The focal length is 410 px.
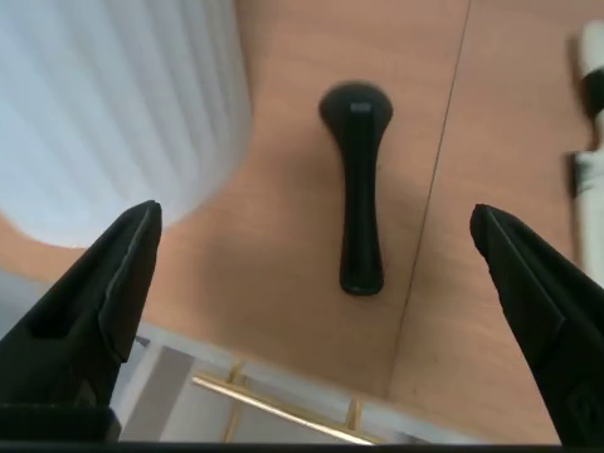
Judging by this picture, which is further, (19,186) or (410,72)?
(410,72)

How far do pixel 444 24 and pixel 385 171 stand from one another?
155 millimetres

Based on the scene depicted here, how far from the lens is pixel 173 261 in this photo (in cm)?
21.0

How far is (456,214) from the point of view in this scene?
22.5 cm

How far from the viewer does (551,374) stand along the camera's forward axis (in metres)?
0.09

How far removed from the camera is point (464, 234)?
21.8 cm

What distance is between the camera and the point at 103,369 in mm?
84

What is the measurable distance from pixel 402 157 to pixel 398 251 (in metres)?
0.06

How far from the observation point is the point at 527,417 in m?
0.17

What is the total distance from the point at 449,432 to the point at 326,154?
15.7cm

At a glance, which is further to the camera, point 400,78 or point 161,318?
point 400,78

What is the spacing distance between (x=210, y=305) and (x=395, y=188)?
12.0cm

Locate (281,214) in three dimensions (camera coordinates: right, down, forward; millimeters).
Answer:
(-12, -6, 225)

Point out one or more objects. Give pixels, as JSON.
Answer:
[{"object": "black spoon", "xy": [356, 189]}, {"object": "white ribbed holder", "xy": [64, 113]}]

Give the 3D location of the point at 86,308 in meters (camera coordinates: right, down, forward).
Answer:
(-0.043, 0.017, 0.081)

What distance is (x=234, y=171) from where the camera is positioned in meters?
0.24

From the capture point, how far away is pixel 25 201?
0.18 m

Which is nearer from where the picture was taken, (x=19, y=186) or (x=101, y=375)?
(x=101, y=375)
